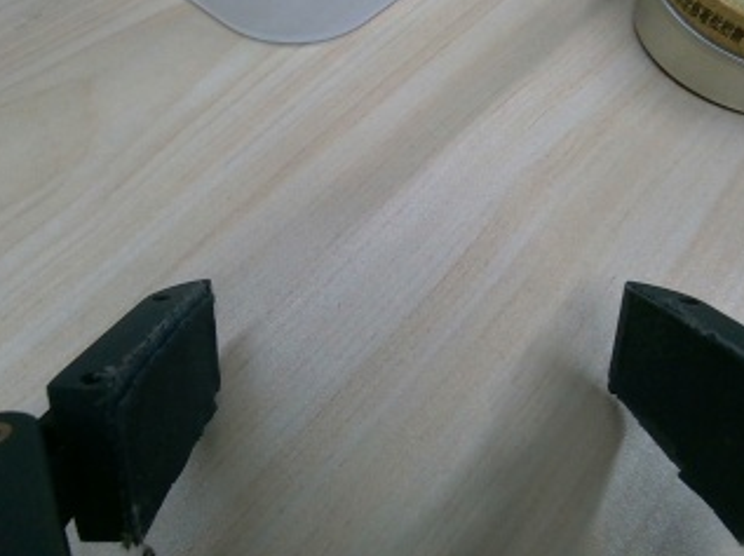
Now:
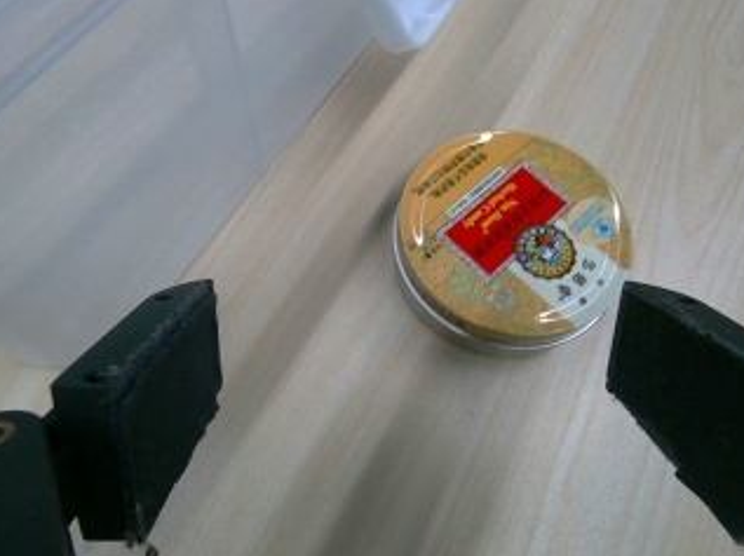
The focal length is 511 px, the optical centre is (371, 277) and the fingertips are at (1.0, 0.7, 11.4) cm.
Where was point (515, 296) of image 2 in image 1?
out of view
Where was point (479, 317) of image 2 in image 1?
out of view
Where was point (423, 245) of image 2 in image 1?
out of view
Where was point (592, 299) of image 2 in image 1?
out of view
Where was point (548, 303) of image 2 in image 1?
out of view
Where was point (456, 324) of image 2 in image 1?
[730, 40]
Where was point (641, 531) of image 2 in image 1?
out of view
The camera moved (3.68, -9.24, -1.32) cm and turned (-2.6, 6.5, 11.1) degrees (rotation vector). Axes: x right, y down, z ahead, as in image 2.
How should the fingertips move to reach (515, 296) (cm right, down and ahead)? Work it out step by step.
In image 1: out of view, so can't triangulate
Depth ≈ 14.2 cm
Right of the camera = (x - centre x) · depth / focal length = (515 - 371) · 14.2 / 511 = 4.0 cm
Down from the camera = (y - centre y) · depth / focal length = (296 - 277) · 14.2 / 511 = 0.5 cm
From the fingertips = (right, down, depth) - fingertips = (4.0, 0.5, 14.2) - (1.0, 0.7, 11.4) = (3.0, -0.2, 2.8) cm
Between the fingers? no
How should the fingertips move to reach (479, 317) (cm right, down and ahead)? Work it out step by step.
In image 1: out of view, so can't triangulate
Depth ≈ 13.9 cm
Right of the camera = (x - centre x) · depth / focal length = (479 - 371) · 13.9 / 511 = 2.9 cm
Down from the camera = (y - centre y) · depth / focal length = (317 - 277) · 13.9 / 511 = 1.1 cm
From the fingertips = (right, down, depth) - fingertips = (2.9, 1.1, 13.9) - (1.0, 0.7, 11.4) = (1.9, 0.4, 2.5) cm
Between the fingers? no
